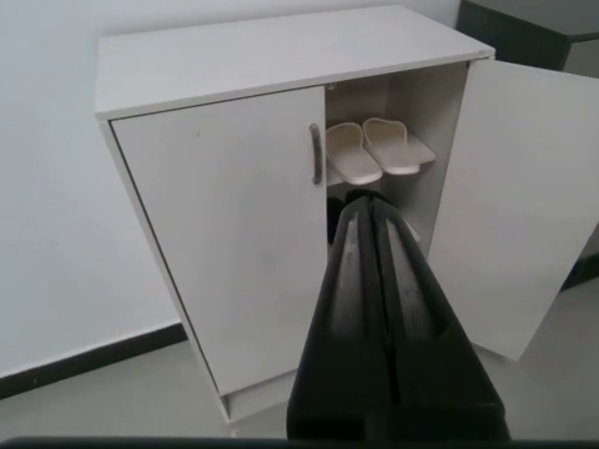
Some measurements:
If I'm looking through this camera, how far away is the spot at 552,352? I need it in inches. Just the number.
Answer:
44.9
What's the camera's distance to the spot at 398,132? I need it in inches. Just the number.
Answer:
31.6
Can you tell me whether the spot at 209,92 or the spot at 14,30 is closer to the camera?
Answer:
spot at 209,92
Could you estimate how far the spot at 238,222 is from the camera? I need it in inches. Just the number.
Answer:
24.5
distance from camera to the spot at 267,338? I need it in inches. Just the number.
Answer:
33.2
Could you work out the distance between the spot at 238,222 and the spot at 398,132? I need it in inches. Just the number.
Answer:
15.1
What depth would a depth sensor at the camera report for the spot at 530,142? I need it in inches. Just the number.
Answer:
24.5
